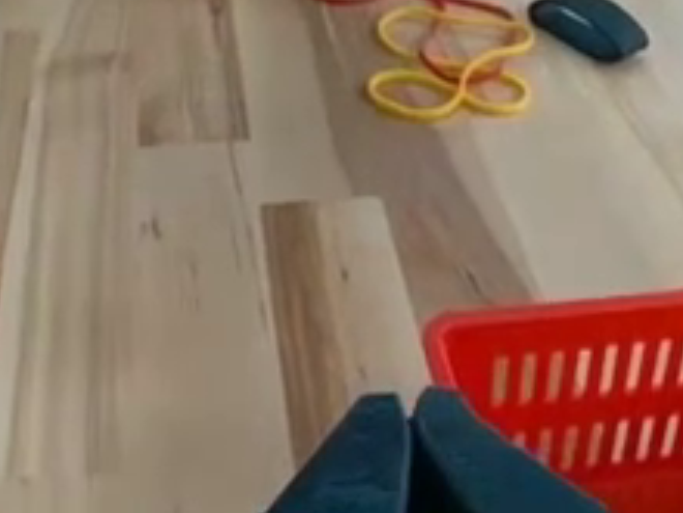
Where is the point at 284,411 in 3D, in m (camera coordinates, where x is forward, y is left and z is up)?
(0.289, 0.017, -0.044)

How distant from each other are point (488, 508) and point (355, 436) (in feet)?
0.058

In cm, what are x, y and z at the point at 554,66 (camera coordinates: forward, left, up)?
(44.1, -9.2, 8.2)

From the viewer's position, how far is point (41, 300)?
1.055ft

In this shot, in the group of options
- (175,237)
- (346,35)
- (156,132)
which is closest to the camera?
(175,237)

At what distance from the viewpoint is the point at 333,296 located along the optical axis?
1.071 ft

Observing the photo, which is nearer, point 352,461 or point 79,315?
point 352,461

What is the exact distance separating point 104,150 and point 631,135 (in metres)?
0.207

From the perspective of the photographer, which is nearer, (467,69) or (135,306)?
(135,306)

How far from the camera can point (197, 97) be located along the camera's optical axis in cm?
41.5

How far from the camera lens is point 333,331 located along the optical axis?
0.315 meters

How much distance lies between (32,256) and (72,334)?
42mm

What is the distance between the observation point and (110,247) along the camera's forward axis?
0.341 meters

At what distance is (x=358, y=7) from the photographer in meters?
0.479

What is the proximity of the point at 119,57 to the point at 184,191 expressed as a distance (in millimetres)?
102

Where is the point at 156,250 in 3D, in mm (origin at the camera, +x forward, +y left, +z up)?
(341, 63, 2)

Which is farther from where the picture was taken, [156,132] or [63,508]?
[156,132]

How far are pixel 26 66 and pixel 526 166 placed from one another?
214 mm

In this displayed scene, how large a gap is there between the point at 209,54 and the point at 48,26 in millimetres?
79

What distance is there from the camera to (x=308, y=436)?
284 millimetres

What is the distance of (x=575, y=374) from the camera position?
0.828ft

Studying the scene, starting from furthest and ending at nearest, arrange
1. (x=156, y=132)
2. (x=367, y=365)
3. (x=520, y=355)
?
(x=156, y=132)
(x=367, y=365)
(x=520, y=355)

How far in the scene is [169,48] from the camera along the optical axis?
1.461 ft
